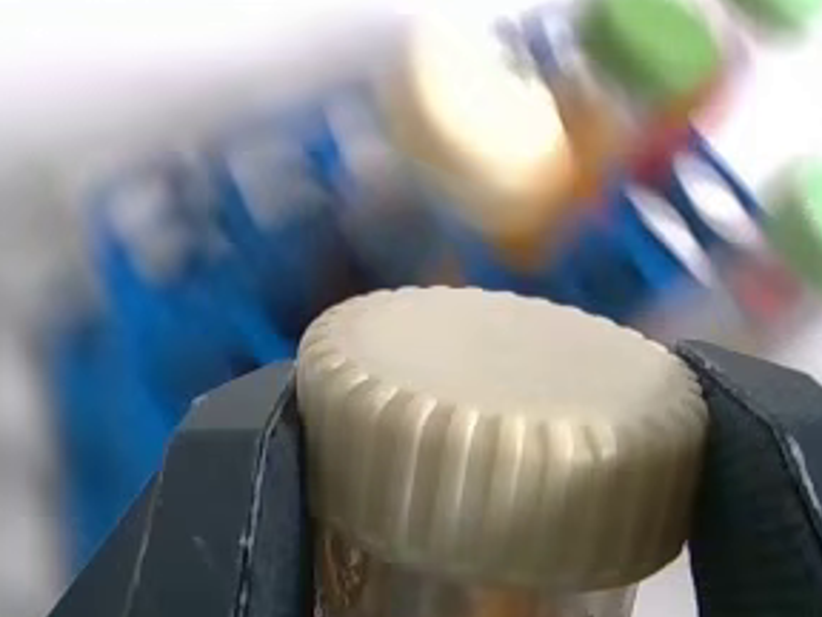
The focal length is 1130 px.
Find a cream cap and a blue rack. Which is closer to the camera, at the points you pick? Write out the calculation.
Cream cap: pixel (503, 432), depth ≈ 7.8 cm
Blue rack: pixel (195, 292), depth ≈ 24.7 cm
Comparison: 7.8 < 24.7
Closer to the camera: cream cap
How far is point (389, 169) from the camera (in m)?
0.21
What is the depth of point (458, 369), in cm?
8.7
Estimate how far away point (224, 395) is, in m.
0.09
